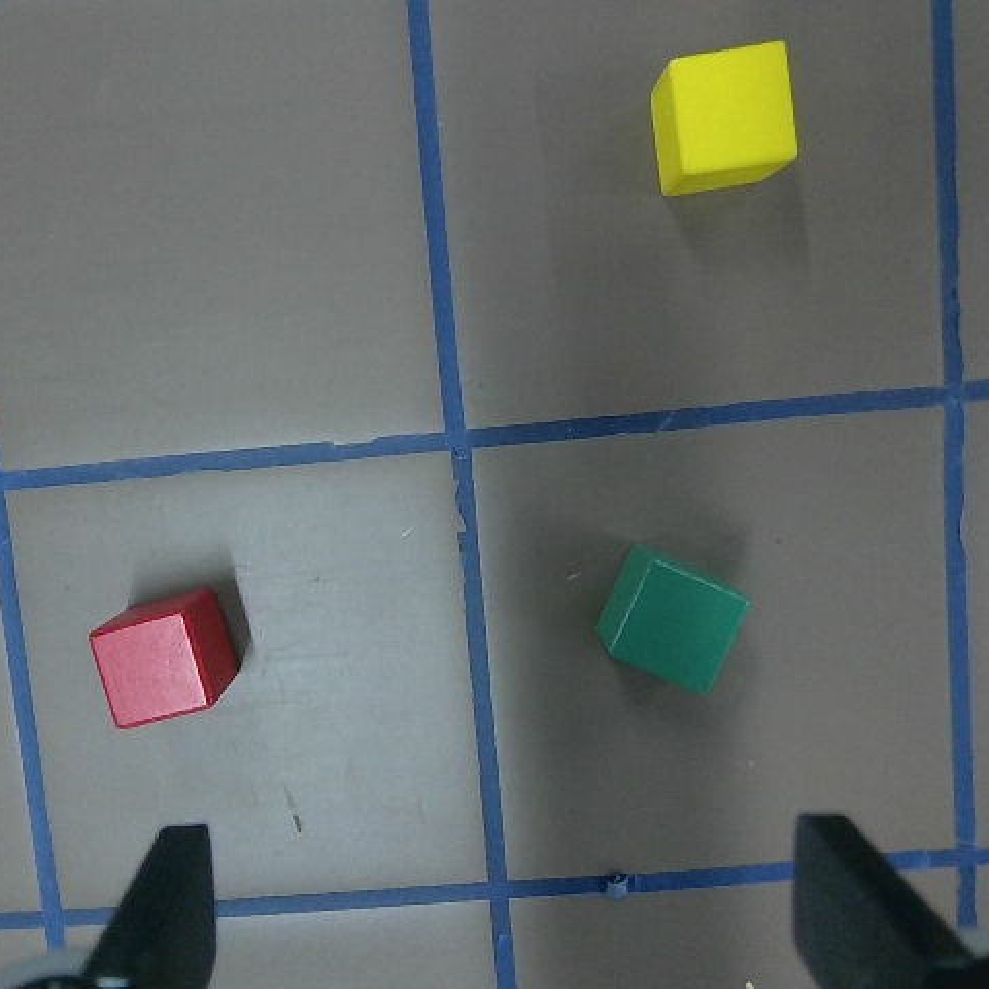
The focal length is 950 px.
the red block located at [165, 660] width (inches) = 2.5
width of the yellow cube located at [720, 104] in scene (inches) = 2.4
width of the green cube located at [670, 623] in scene (inches) = 2.3
estimated depth of the red block located at [165, 660] (inches) = 17.6
